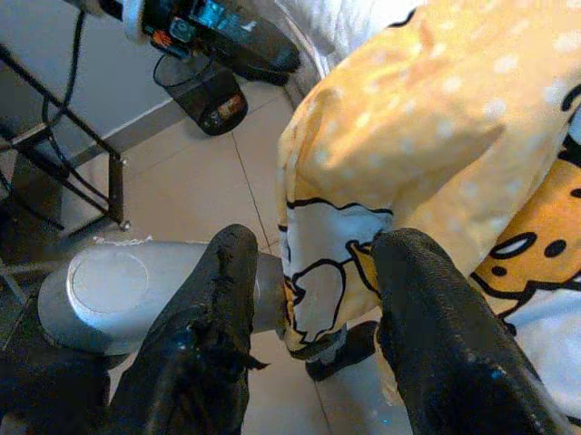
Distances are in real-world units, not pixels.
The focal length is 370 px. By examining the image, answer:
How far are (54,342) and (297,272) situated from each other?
0.195 metres

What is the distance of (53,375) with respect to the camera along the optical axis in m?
0.253

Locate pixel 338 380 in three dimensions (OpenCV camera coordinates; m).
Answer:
(0.104, 0.366, 0.800)

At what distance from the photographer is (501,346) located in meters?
0.058

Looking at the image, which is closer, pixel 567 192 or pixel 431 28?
pixel 567 192

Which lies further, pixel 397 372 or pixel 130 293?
pixel 130 293

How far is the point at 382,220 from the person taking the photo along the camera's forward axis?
327mm

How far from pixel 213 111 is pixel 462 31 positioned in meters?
1.197

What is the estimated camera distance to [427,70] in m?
0.224

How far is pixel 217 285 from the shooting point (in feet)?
0.240

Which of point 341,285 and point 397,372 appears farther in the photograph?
point 341,285

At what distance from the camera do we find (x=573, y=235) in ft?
0.604

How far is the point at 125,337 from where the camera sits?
10.82 inches

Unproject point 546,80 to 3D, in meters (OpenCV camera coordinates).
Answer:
(0.121, -0.064, 0.171)

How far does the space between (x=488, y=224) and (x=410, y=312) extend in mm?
153

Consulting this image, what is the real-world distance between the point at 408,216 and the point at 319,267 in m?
0.111

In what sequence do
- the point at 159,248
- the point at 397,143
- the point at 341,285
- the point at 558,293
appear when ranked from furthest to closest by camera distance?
the point at 341,285
the point at 159,248
the point at 397,143
the point at 558,293

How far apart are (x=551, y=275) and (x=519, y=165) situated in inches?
2.43

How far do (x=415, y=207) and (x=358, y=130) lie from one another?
0.215ft

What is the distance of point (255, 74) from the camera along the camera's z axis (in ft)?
0.792

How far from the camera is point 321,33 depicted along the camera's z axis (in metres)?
0.477

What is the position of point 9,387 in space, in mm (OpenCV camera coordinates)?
(-186, 115, 240)

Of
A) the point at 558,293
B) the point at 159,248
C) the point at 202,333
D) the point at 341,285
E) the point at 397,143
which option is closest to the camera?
the point at 202,333
